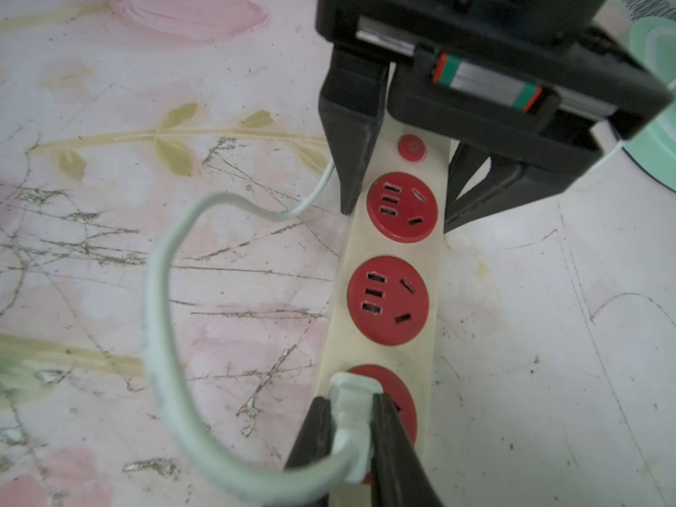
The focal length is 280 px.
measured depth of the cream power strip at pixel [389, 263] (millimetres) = 128
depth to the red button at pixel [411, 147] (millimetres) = 154
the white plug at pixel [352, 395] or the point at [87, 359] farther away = point at [87, 359]
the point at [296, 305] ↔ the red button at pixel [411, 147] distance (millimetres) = 102
